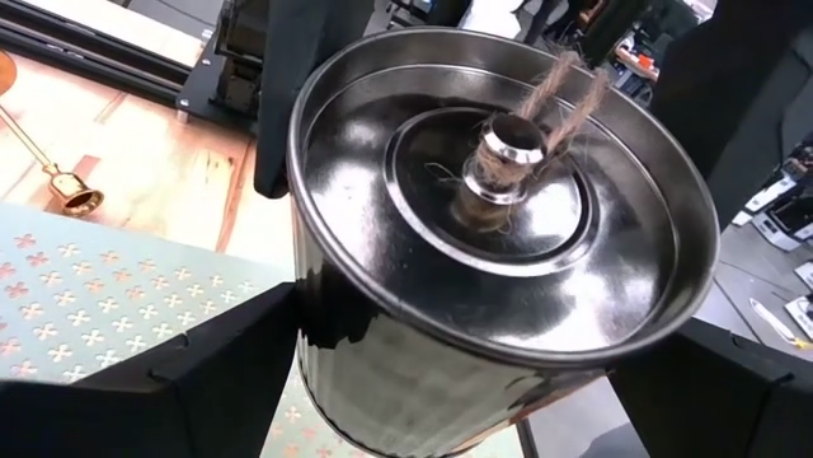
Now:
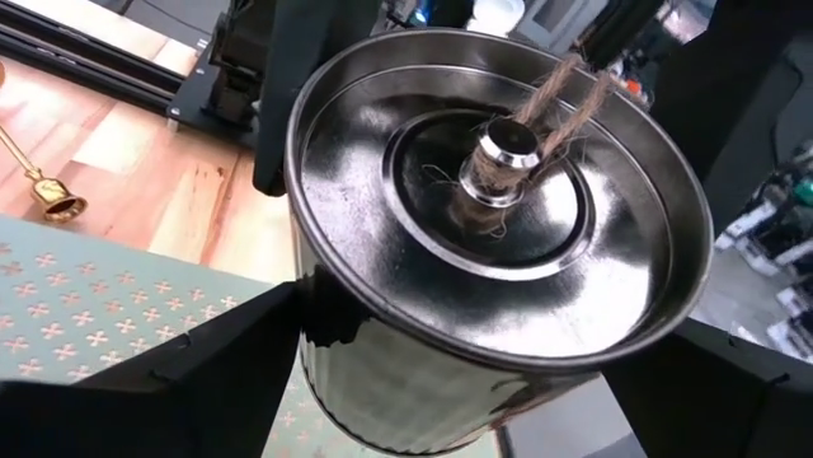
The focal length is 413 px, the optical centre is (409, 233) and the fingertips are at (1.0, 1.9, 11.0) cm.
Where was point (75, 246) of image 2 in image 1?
[97, 236]
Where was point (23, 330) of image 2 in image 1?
[52, 317]
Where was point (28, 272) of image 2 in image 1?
[53, 262]
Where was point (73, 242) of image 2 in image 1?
[94, 232]
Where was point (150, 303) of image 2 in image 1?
[171, 289]
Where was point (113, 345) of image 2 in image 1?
[137, 330]
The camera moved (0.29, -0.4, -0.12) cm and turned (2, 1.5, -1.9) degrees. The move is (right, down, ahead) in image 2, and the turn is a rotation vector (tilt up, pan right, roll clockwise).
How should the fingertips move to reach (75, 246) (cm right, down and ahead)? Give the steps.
Same point in image 1: (97, 236)
Lens distortion: small
Corrected for the turn = (97, 236) rotated by (-2, -1.5, 1.9) degrees = (79, 240)
Parallax in y = 240 - 246 = -6 px, too small to triangulate
Estimated depth: about 22.3 cm
Right of the camera: about -18.3 cm
Down from the camera: about 0.7 cm
From the fingertips = (right, down, depth) - fingertips = (-18.3, 0.7, 22.3) - (1.0, 1.9, 11.0) = (-19.3, -1.2, 11.3) cm
Between the fingers? no
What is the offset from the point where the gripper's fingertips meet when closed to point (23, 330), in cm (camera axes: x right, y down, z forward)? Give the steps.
Same point in image 1: (52, 317)
Lens distortion: small
Corrected for the turn = (52, 317) rotated by (-2, -1.5, 1.9) degrees = (27, 322)
Parallax in y = 322 - 330 = -8 px, too small to triangulate
Estimated depth: about 18.7 cm
Right of the camera: about -17.7 cm
Down from the camera: about 4.4 cm
From the fingertips = (right, down, depth) - fingertips = (-17.7, 4.4, 18.7) - (1.0, 1.9, 11.0) = (-18.7, 2.5, 7.7) cm
Between the fingers? no
